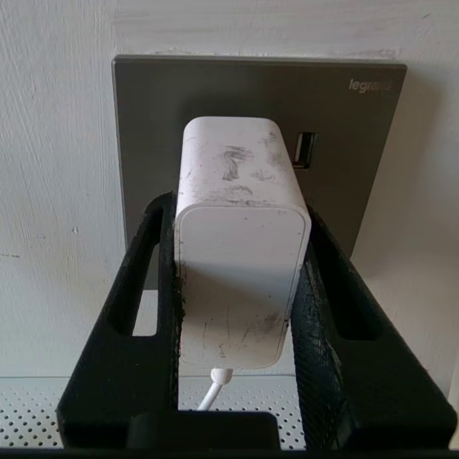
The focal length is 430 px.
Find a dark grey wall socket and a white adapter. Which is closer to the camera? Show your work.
Dark grey wall socket: pixel (328, 100), depth ≈ 13.7 cm
White adapter: pixel (240, 215), depth ≈ 9.5 cm
Depths: 9.5 < 13.7
Closer to the camera: white adapter
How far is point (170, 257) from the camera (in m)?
0.102
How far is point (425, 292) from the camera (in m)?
0.198
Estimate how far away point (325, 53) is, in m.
0.137
